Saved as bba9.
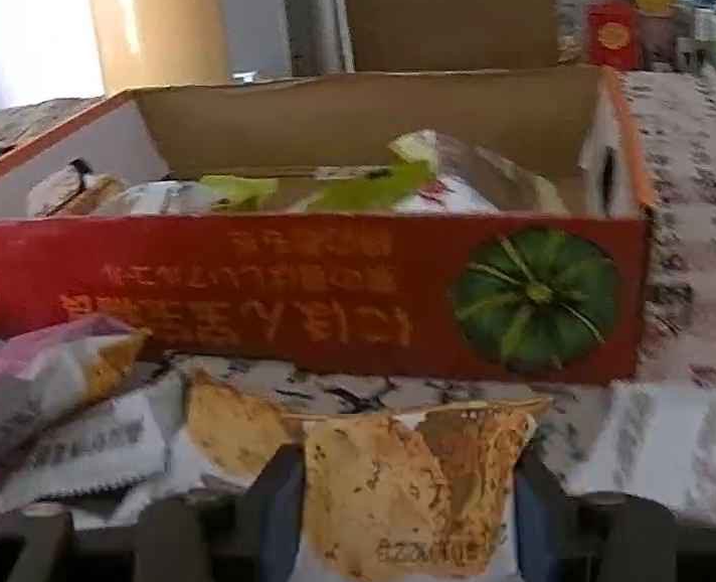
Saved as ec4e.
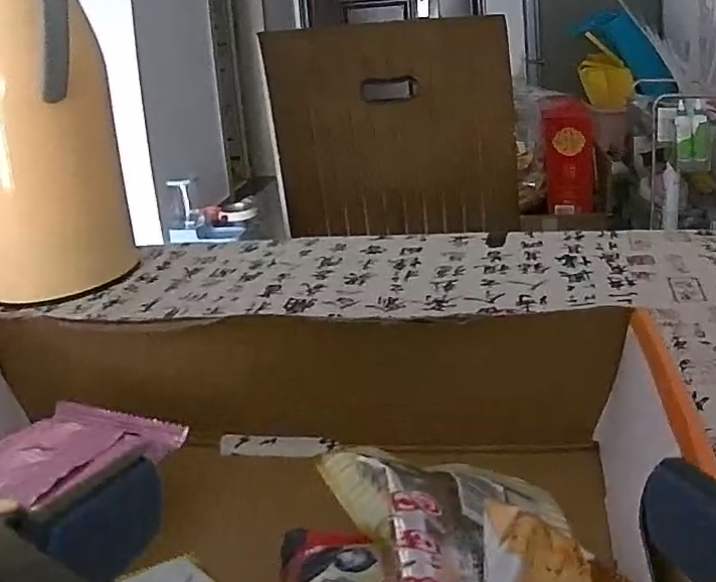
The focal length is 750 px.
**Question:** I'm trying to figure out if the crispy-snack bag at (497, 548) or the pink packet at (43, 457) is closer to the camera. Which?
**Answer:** The crispy-snack bag

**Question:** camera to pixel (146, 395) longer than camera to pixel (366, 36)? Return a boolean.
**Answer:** False

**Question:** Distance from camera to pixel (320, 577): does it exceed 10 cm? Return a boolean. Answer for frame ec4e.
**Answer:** True

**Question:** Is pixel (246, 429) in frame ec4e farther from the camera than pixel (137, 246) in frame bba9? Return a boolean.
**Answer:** True

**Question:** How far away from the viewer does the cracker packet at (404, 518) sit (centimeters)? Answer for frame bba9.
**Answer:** 12.1 cm

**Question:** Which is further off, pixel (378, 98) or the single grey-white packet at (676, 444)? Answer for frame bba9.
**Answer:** Pixel (378, 98)

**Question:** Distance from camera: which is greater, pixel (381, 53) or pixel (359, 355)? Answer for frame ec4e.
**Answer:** Pixel (381, 53)

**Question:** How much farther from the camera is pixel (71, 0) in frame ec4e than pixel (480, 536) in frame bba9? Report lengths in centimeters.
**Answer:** 39.1 cm

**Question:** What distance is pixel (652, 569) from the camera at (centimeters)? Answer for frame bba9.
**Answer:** 7.3 cm

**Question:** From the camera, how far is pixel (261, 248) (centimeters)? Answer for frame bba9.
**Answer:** 26.9 cm

